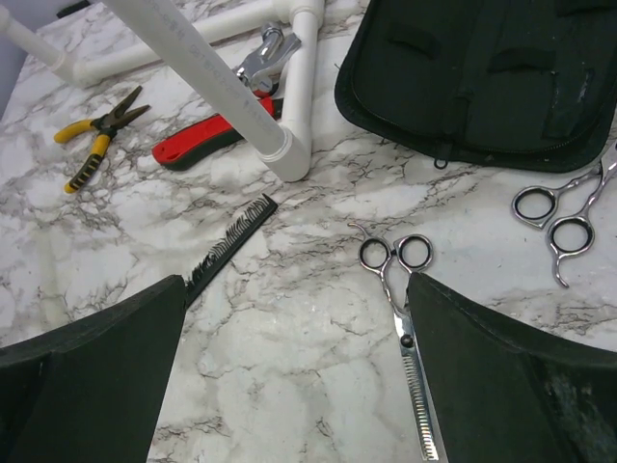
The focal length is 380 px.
Input: hmm, the long black comb... left of my hand or right?
Output: Left
Input: hmm, the silver scissors at (553, 195)... left of my hand or right?
Output: Right
Input: hmm, the black zip pouch at (487, 82)... left of my hand or right?
Output: Right
